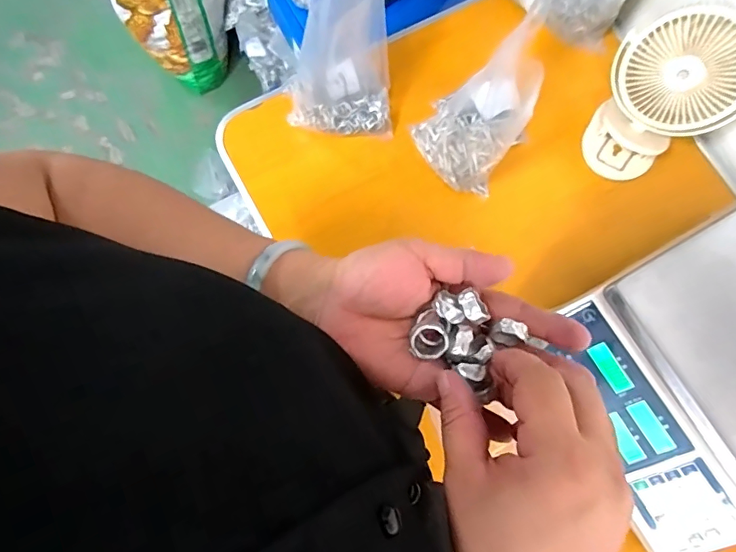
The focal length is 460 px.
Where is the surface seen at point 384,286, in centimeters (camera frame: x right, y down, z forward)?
(0.8, 0.6, 24.8)

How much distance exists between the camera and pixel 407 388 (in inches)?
9.89

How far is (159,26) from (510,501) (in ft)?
4.642

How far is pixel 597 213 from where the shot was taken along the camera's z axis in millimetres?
631

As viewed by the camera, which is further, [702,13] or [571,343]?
[702,13]

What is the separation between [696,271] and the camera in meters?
0.506

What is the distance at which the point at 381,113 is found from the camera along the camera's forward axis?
0.624m

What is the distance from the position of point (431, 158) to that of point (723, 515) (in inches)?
19.76

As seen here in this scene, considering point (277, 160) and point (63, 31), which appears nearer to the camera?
point (277, 160)

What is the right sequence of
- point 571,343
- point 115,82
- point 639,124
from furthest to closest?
1. point 115,82
2. point 639,124
3. point 571,343

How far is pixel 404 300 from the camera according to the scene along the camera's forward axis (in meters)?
0.250

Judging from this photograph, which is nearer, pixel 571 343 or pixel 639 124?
pixel 571 343

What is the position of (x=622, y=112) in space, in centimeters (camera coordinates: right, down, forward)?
(33.1, -21.3, 61.8)

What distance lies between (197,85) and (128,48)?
24.6 cm

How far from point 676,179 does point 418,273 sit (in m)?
0.556

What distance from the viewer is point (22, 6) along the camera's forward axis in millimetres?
1470

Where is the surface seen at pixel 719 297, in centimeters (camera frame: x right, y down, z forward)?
(37.2, 2.4, 50.6)

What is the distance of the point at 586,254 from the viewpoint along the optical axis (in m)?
0.614

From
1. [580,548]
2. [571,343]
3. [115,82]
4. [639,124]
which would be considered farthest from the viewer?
[115,82]

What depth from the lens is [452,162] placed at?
0.588 meters

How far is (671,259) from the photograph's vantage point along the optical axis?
0.509m

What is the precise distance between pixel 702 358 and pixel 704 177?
26.9cm

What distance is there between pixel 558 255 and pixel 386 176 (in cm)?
25.3
